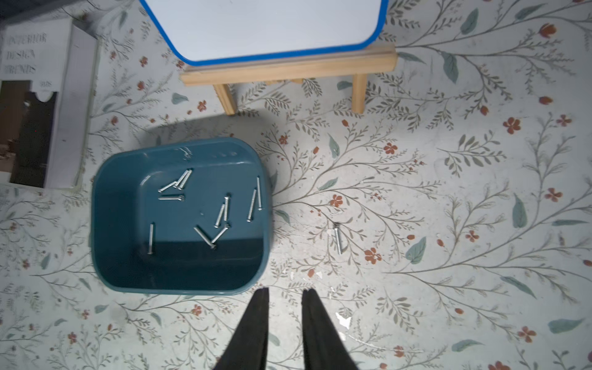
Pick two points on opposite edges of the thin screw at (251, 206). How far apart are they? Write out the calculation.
True size ~ 4.4 cm
Edge pixels: (248, 221), (256, 189)
Apparent size = sqrt((256 - 248)**2 + (221 - 189)**2) = 33 px
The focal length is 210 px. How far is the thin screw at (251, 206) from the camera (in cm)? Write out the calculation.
Depth = focal length * true size / apparent size = 210 * 4.4 / 33 = 28.0 cm
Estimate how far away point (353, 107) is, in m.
0.261
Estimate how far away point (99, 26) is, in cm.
38.5
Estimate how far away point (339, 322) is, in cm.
26.0
